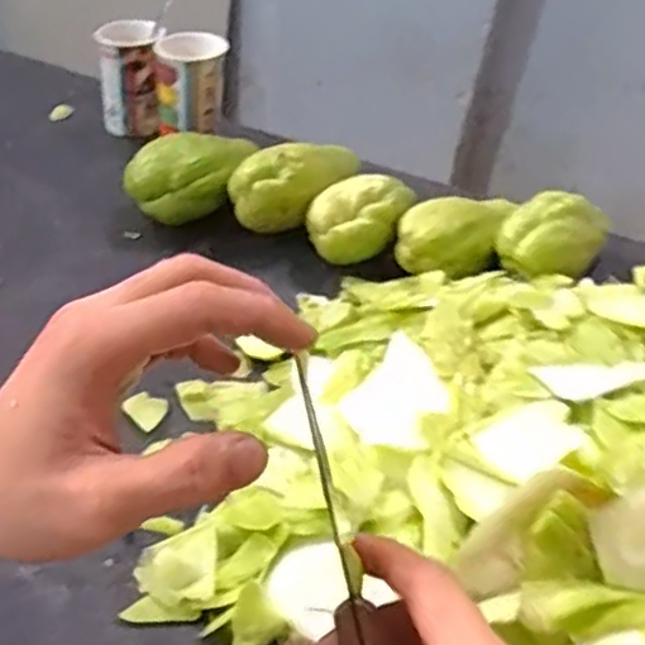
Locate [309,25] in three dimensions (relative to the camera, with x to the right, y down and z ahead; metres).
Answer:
(-0.032, -0.551, 1.489)

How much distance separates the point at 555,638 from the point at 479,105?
1.215 metres

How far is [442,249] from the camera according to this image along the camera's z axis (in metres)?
0.668

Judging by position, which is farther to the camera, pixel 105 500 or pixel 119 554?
pixel 119 554

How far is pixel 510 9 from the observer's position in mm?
1408

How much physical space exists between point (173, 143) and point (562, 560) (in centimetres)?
49.9

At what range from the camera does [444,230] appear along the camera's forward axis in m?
0.670

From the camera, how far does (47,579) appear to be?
0.432m

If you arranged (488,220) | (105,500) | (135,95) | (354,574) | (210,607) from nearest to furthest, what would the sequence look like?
(105,500), (354,574), (210,607), (488,220), (135,95)

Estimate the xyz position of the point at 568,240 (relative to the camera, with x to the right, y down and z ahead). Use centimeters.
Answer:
(18.3, -6.3, 65.6)

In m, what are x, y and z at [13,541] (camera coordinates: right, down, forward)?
(-0.102, 0.073, 0.247)

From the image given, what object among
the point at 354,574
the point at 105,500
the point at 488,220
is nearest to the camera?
the point at 105,500

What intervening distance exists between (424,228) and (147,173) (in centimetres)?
25.1

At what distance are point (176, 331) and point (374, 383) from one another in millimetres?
293

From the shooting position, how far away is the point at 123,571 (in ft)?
1.452

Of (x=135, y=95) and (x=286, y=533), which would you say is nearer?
(x=286, y=533)

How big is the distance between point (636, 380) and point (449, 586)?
28.7cm

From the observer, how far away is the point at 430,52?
1.378 metres

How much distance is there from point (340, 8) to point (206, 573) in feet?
4.032

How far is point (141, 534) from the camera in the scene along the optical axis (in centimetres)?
46.6

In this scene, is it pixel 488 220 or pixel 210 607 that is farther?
pixel 488 220

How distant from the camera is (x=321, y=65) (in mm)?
1518

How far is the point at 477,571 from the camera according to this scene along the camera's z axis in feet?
1.384
